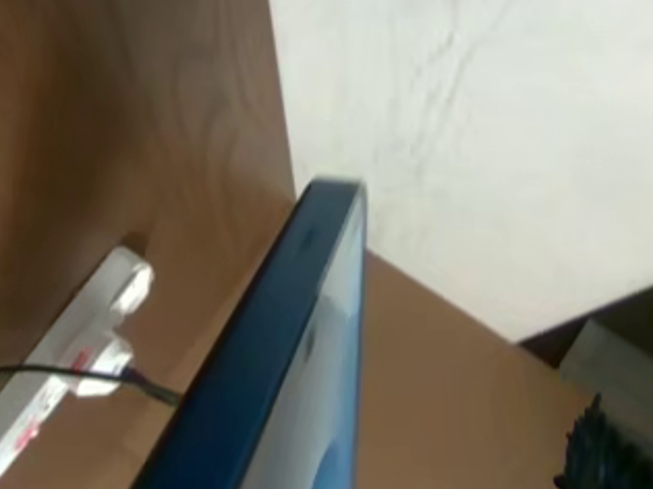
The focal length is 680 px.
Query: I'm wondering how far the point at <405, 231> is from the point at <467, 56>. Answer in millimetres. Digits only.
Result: 395
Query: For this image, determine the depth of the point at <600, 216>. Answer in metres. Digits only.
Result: 0.497
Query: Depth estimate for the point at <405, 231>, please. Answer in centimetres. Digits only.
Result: 79.8
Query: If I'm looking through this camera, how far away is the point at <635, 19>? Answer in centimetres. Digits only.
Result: 31.2
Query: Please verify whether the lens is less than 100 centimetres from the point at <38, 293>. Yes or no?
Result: Yes.
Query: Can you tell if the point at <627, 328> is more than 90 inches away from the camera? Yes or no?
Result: No.
